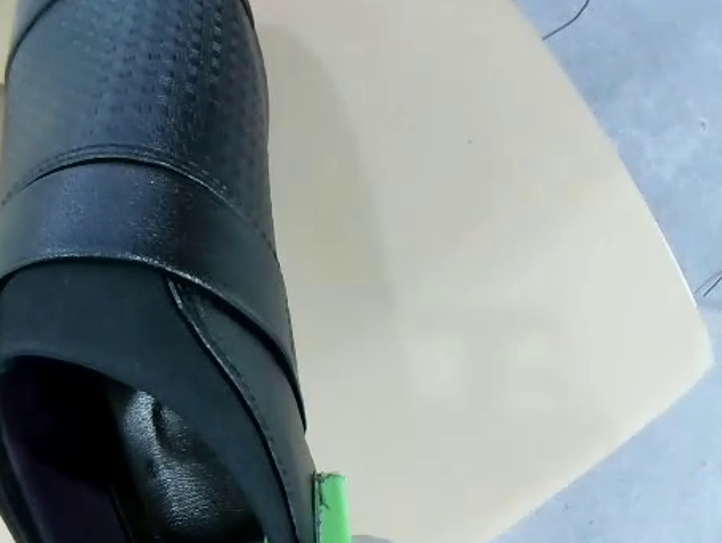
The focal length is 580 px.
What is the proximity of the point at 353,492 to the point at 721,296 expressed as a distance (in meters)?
1.29

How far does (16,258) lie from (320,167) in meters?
0.26

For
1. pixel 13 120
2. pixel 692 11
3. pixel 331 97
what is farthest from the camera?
pixel 692 11

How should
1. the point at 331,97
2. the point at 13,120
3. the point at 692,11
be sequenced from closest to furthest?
the point at 13,120 < the point at 331,97 < the point at 692,11

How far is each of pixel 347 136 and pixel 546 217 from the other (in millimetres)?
128

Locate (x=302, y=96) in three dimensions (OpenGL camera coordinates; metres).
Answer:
(-0.032, 0.102, -0.328)

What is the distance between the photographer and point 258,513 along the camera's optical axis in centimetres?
8.9

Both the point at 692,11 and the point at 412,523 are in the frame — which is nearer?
the point at 412,523

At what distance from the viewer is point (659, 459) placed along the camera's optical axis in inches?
50.24

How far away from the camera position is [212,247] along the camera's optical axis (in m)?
0.10

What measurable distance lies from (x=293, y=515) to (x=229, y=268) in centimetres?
4.3

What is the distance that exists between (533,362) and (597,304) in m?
0.06

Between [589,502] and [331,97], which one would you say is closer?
[331,97]

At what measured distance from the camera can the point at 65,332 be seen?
0.262ft

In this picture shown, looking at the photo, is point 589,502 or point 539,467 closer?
point 539,467

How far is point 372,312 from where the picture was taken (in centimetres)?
33.8

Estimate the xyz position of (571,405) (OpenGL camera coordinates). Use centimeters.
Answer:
(13.6, -8.3, -34.9)

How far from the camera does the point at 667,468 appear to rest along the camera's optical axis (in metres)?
1.28

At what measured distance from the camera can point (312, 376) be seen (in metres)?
0.34

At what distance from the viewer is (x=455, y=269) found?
34.0cm

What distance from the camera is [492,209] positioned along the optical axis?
33.9 cm

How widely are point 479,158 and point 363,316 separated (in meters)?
0.12

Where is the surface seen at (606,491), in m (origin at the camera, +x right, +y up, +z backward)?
(0.615, -0.523, -1.274)
